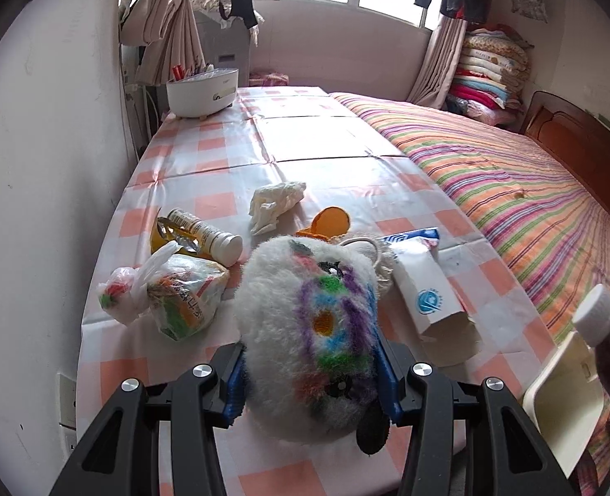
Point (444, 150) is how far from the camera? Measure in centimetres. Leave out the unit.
57.0
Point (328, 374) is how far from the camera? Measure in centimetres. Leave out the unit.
8.0
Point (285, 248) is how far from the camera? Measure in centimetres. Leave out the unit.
10.2
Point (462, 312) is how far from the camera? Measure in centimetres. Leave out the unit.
17.5
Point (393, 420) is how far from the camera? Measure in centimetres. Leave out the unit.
6.1
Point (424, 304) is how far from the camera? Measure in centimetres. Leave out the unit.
19.2
